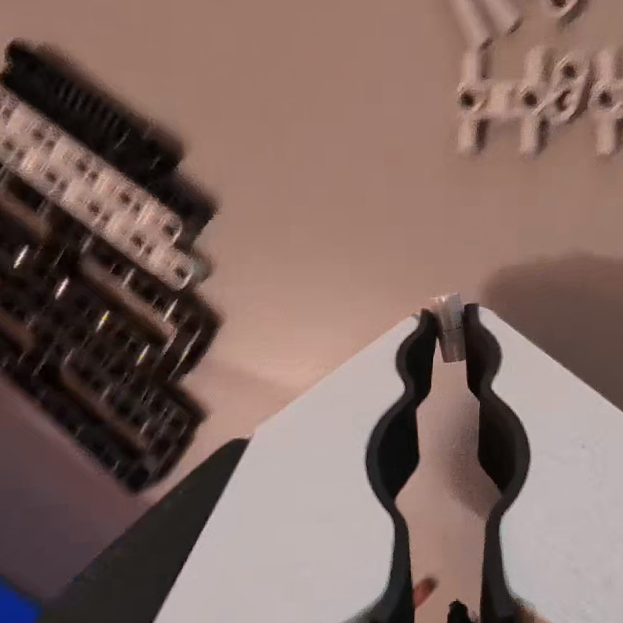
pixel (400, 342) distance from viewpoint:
4.6 inches
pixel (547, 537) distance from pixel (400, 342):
2.1 inches
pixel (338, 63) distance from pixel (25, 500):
6.8 inches
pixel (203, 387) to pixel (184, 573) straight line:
5.2 inches
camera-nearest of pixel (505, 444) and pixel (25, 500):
pixel (505, 444)
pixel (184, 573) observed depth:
3.0 inches
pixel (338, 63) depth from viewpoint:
7.3 inches
